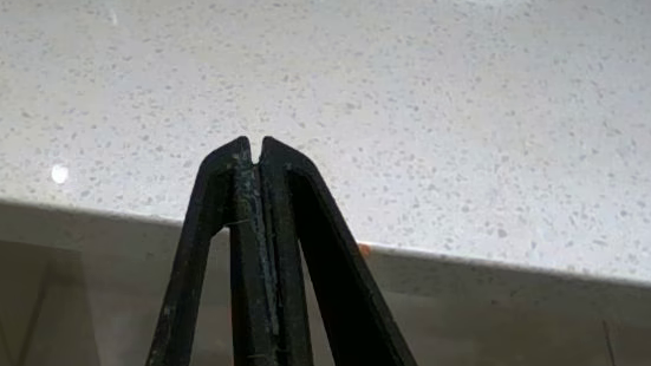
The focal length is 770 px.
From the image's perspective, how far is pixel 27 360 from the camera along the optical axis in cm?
120.4

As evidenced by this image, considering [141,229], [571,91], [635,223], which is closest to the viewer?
[141,229]

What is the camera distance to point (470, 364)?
1.361 m

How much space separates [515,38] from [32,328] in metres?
1.004

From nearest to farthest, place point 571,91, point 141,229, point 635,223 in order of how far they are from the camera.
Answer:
1. point 141,229
2. point 635,223
3. point 571,91

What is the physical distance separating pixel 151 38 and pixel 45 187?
133 millimetres

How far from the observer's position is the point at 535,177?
444mm

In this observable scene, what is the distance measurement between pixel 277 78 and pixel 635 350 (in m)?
1.175

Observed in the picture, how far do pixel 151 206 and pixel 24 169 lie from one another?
0.072 metres

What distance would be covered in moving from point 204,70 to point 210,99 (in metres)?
0.026

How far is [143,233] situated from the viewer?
383mm

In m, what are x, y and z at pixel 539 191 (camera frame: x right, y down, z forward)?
(0.111, 0.005, 0.438)

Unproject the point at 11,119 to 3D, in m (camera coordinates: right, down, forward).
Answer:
(-0.175, -0.036, 0.408)

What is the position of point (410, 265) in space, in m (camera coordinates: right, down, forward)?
(0.040, 0.041, 0.398)

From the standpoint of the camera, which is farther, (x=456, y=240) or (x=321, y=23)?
(x=321, y=23)

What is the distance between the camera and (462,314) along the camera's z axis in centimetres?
143.1

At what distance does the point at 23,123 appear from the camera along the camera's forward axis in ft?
1.337

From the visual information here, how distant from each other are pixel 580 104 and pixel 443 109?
0.277 ft

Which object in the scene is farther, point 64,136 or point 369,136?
point 369,136

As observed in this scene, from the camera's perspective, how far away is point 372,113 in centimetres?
45.7

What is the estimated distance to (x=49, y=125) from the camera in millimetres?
409

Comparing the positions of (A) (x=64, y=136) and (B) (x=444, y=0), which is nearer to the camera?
(A) (x=64, y=136)

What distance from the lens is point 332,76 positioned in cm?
47.3
